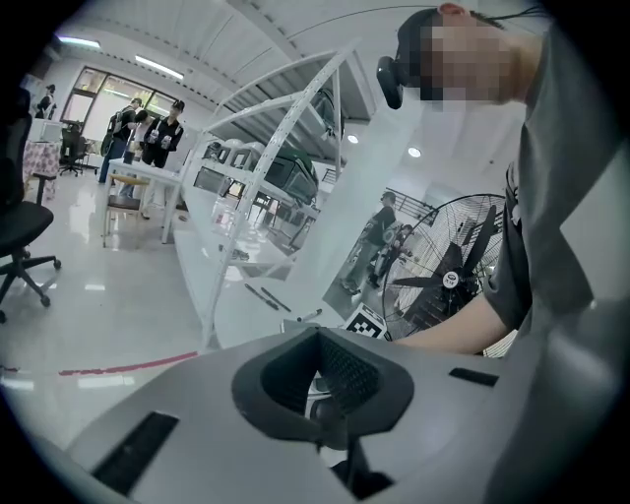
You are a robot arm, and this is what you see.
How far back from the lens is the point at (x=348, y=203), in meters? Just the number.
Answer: 0.801
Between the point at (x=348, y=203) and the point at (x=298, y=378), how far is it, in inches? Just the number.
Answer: 32.8
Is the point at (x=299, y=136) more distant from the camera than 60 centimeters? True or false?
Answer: true
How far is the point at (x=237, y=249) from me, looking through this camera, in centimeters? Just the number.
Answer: 81.0
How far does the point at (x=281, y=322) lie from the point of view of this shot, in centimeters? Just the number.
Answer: 43.2
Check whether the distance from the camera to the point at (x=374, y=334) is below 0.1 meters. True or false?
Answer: false
